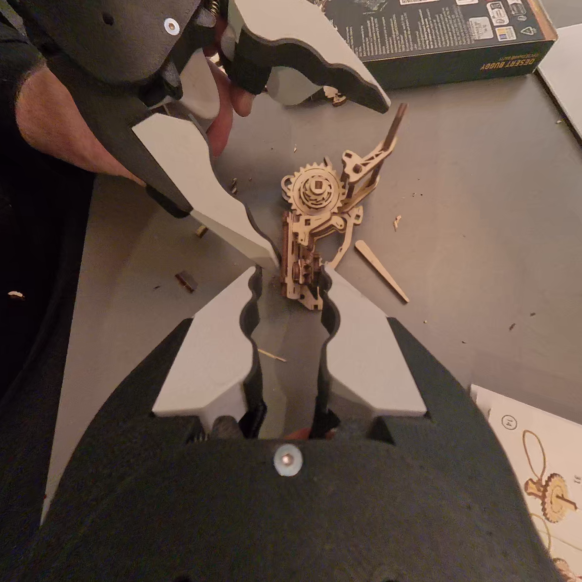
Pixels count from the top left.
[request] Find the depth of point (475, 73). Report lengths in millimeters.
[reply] 200 mm
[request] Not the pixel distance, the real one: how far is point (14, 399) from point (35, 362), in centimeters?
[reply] 2.4 cm
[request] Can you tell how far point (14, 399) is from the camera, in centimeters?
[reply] 16.1 cm
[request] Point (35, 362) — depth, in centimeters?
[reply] 16.9 cm
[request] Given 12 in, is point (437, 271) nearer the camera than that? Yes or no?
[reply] Yes
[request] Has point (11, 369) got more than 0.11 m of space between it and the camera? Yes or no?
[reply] Yes
